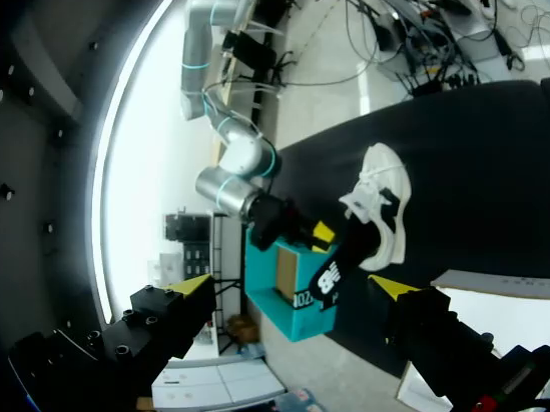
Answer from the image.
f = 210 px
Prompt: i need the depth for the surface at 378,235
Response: 395mm.

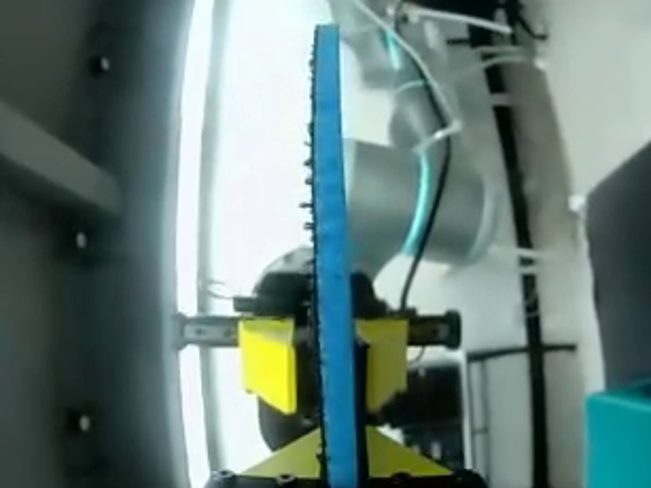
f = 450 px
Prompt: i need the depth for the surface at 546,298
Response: 2847mm.

